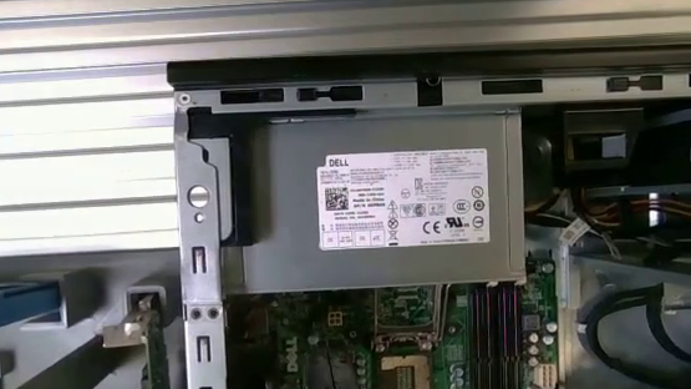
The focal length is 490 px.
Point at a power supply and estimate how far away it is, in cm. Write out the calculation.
Position in the image: (380, 202)
Endpoints: (254, 205), (522, 193)
Span in pixels = sqrt((522 - 254)^2 + (205 - 193)^2) = 268 px
Physical span ≈ 12.3 cm
Depth = focal length * physical span / span in pixels = 490 * 12.3 / 268 = 22.5 cm
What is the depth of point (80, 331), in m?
0.374
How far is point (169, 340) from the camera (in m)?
0.372
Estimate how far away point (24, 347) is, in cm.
37.2
